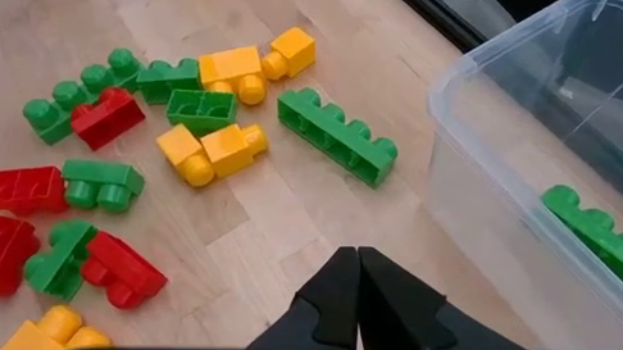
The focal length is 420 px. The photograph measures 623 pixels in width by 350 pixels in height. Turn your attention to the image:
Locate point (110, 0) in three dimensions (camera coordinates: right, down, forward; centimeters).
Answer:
(-25.8, -22.4, 54.1)

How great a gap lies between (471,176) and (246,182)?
8.31 inches

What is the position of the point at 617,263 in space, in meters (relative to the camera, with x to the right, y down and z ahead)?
(0.240, 0.069, 0.314)

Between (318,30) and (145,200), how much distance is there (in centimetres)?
27.7

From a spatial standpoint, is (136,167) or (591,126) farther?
(136,167)

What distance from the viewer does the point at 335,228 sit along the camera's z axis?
14.73 inches

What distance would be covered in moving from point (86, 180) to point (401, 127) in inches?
11.98

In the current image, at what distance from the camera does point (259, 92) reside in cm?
42.9

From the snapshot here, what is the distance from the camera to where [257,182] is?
1.314 ft

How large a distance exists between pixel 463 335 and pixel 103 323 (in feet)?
1.175

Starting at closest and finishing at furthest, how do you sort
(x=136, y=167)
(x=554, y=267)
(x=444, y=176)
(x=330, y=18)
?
(x=554, y=267)
(x=444, y=176)
(x=136, y=167)
(x=330, y=18)

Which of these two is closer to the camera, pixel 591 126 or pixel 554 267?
pixel 554 267

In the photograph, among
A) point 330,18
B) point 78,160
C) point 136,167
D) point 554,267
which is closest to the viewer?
point 554,267

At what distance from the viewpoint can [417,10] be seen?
50.0 cm

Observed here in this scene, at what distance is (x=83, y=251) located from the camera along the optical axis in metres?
0.351

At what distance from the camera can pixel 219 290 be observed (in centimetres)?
35.1

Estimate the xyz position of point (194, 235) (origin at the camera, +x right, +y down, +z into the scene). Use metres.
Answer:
(-0.107, 0.055, 0.377)

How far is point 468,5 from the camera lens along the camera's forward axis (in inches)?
67.04

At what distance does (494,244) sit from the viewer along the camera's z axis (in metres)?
0.305

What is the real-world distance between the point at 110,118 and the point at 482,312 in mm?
389

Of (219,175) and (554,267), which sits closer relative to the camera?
(554,267)

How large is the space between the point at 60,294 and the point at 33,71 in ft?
0.942

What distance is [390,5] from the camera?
51.1 centimetres
